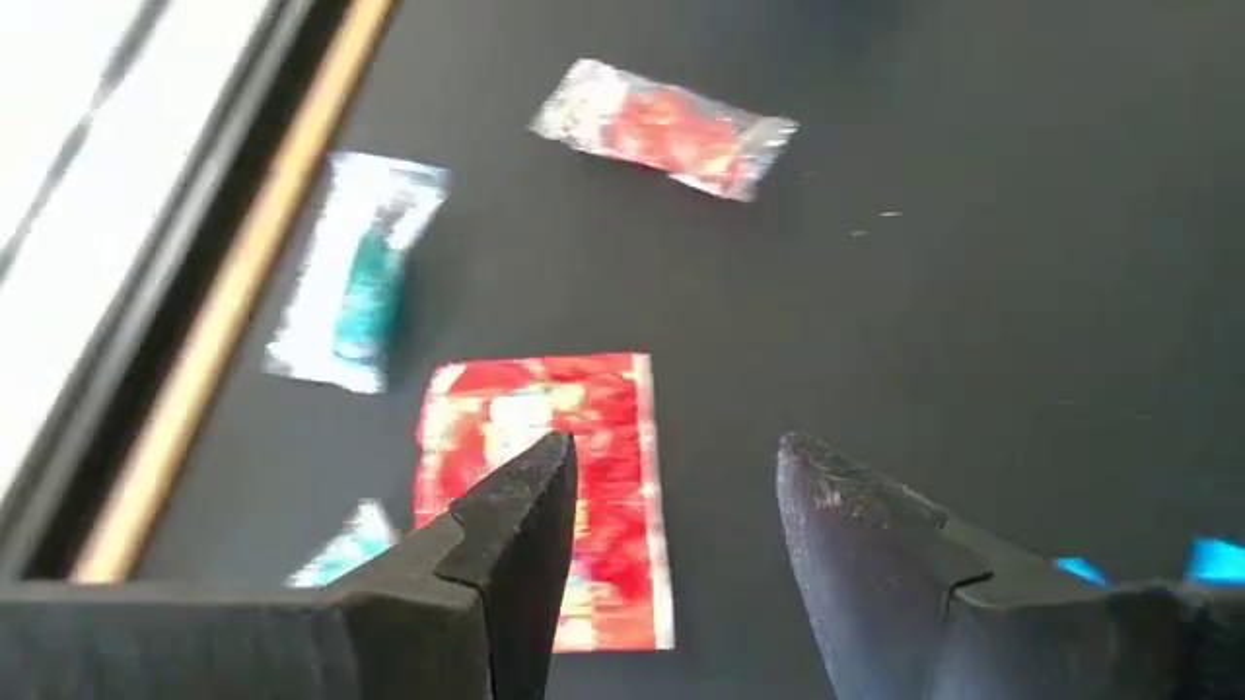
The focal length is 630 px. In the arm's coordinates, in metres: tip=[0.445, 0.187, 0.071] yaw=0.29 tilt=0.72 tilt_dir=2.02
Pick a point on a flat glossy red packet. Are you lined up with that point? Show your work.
Flat glossy red packet: at (613, 485)
Where the gripper would land if lowered vertically: (701, 514)
Gap right in the picture ≈ -0.025 m
Gap up in the picture ≈ 0.008 m
Picture right, in the arm's axes = (cos(yaw), sin(yaw)) = (cos(0.29), sin(0.29)) = (0.958, 0.286)
Picture up, in the arm's axes = (-sin(yaw), cos(yaw)) = (-0.286, 0.958)
Move = gap right × picture right + gap up × picture up = -0.025 × (0.958, 0.286) + 0.008 × (-0.286, 0.958) = (-0.026, 0.001) m
Target = tip + move = (0.445, 0.187) + (-0.026, 0.001) = (0.419, 0.188) m
Length of the move = √((-0.026)² + 0.001²) = 0.026 m
Lined up (within 0.02 m)? 0.026 ≥ 0.02, so no
